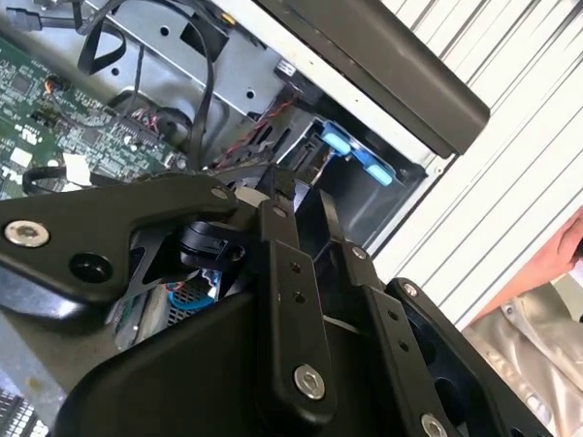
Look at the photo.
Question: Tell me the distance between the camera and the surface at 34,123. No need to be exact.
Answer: 29 centimetres

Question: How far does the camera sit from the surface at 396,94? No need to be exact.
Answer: 19 centimetres

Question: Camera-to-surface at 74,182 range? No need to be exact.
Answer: 21 centimetres

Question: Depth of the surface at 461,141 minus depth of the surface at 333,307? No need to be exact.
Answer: 9 centimetres

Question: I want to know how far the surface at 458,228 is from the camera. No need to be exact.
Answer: 43 centimetres

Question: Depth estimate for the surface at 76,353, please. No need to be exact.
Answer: 6 centimetres

